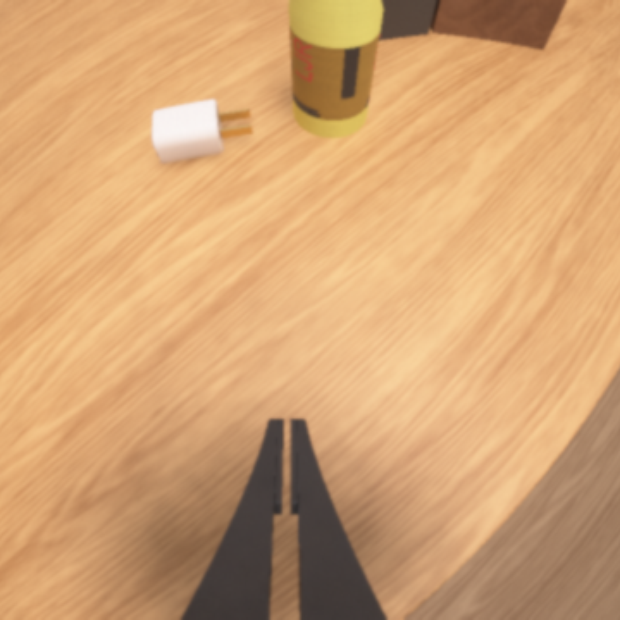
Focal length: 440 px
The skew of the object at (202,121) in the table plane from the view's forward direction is 79°.
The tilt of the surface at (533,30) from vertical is 0°.
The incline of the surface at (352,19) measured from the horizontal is 68°.
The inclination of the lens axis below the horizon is 72°.
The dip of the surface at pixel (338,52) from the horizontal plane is 90°.
